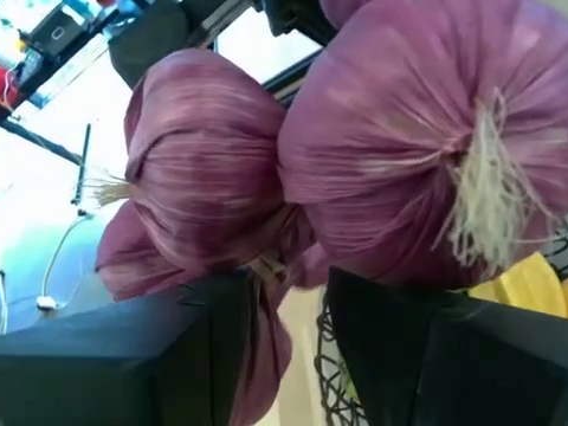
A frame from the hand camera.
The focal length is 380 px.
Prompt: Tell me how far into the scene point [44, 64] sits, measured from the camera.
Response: About 128 centimetres.

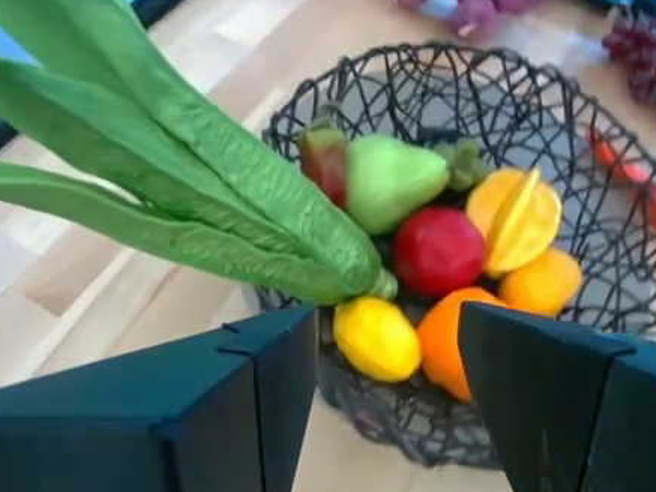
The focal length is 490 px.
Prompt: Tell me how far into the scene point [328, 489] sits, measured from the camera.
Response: About 32 centimetres.

